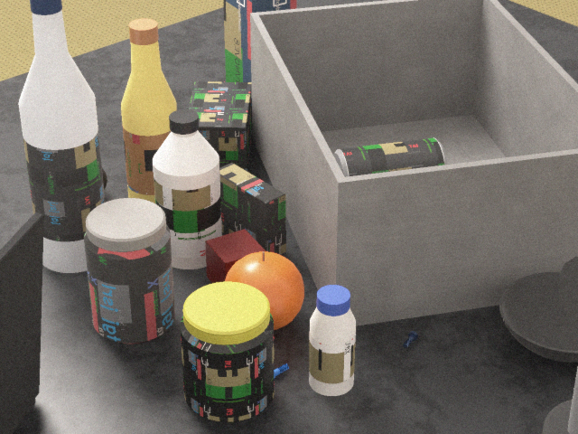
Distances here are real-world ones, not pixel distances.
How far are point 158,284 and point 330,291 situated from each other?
17.5 cm

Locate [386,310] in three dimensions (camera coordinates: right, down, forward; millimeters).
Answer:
(97, 93, 1219)

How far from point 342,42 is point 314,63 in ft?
0.139

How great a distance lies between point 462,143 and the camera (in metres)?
1.528

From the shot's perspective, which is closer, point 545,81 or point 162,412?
point 162,412

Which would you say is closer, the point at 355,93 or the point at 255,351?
the point at 255,351

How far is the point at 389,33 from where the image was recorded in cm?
150.0

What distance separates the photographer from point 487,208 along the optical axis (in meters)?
1.180

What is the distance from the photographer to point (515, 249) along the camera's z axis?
121.6 cm

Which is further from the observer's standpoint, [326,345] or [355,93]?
[355,93]

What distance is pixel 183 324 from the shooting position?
42.55 inches

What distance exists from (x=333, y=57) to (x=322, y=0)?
1.450ft

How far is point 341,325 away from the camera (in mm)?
1094

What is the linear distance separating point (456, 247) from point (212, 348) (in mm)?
284

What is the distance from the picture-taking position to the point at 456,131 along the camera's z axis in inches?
61.15

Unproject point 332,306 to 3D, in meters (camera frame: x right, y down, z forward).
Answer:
(0.039, 0.079, 1.083)

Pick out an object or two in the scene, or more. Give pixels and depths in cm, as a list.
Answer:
- box [253, 208]: 129.7 cm
- bottle [144, 108]: 129.8 cm

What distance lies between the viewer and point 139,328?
1.180 m
